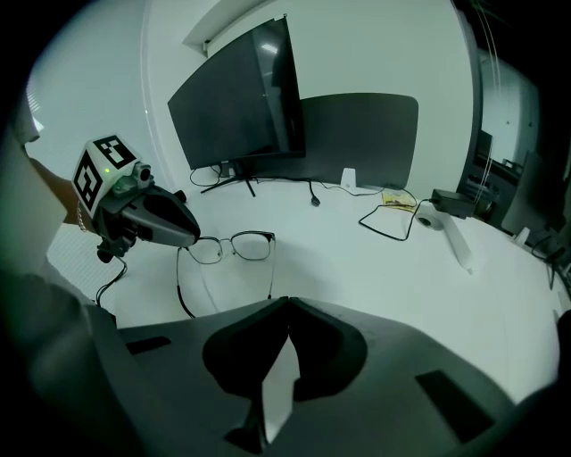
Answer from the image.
The white desk @ x=374, y=268: more than 8 cm from the lens or not? (Y/N)
Answer: Y.
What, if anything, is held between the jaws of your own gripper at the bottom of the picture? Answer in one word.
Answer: Nothing
How far is the white desk @ x=374, y=268 from the spot at pixel x=255, y=244?
Answer: 18.5 cm.
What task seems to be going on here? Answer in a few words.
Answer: Handling a pair of glasses
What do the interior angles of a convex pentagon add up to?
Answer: 540 degrees
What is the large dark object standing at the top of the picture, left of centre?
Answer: It is a black monitor on a stand.
